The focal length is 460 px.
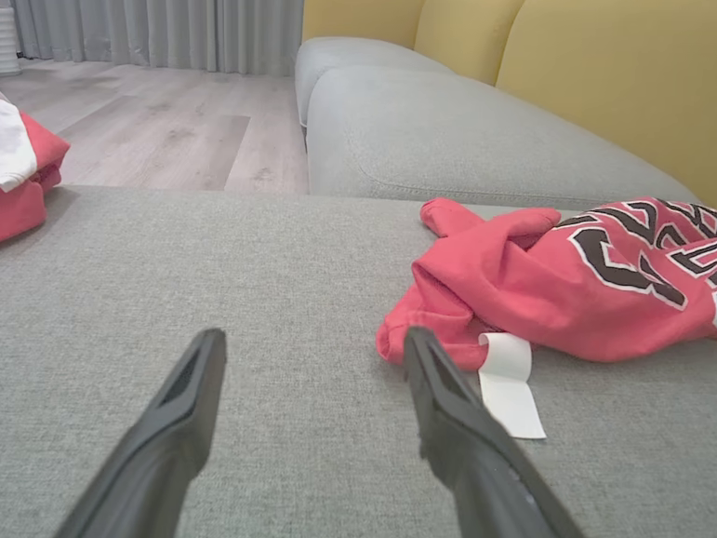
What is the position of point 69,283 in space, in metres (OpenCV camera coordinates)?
(-0.172, 0.008, 0.255)

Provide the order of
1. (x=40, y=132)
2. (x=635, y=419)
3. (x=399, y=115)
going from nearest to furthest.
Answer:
(x=635, y=419)
(x=40, y=132)
(x=399, y=115)

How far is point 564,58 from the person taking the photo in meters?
1.238

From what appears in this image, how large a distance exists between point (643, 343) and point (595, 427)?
0.061 meters

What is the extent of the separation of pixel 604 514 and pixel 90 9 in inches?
159.72

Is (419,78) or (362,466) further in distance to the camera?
(419,78)

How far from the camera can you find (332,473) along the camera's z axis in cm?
17.3

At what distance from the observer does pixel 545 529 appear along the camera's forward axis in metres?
0.061

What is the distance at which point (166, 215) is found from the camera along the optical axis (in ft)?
1.175

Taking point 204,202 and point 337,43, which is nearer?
point 204,202

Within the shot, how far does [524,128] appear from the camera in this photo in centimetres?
83.7

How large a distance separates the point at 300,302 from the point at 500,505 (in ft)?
0.674

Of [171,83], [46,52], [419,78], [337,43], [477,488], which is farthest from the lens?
[46,52]

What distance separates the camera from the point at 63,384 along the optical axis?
0.622 ft

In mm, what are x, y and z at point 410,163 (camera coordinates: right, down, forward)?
(73, -148, 669)

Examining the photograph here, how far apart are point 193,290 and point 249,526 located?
0.147 metres

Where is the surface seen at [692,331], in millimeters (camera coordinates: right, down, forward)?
(174, 33, 248)

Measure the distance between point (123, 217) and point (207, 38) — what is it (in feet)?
11.571

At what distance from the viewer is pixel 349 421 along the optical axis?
0.639 ft

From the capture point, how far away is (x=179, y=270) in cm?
27.9

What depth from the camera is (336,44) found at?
2.181m

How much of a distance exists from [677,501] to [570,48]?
1.280 meters
